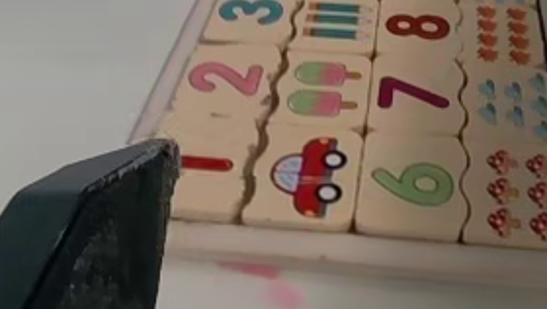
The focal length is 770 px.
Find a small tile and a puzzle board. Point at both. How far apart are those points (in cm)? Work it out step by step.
Small tile: pixel (413, 171), depth ≈ 21.0 cm
Puzzle board: pixel (370, 102), depth ≈ 23.2 cm
Gap across the image ≈ 2.1 cm
Depth gap = 23.2 - 21.0 = 2.2 cm
Distance = sqrt(gap across the image^2 + depth gap^2) = sqrt(2.1^2 + 2.2^2) = 3.0 cm
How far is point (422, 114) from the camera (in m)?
0.229
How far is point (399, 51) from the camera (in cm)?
25.3
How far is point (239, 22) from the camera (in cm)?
26.4
